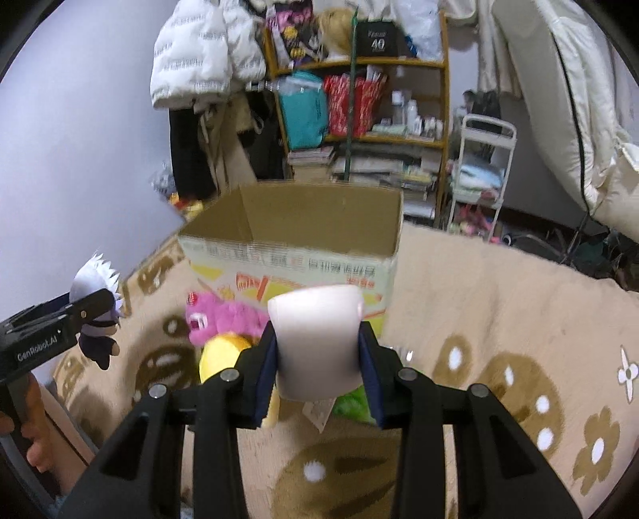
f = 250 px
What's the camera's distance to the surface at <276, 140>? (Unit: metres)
1.055 m
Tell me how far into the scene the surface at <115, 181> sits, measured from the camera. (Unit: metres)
0.807 m
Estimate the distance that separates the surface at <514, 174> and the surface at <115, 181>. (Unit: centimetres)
193.3 cm
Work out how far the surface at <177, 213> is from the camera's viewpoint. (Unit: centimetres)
117.4 cm
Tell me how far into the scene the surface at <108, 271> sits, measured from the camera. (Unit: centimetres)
15.2 cm
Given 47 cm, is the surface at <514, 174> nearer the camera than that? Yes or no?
No
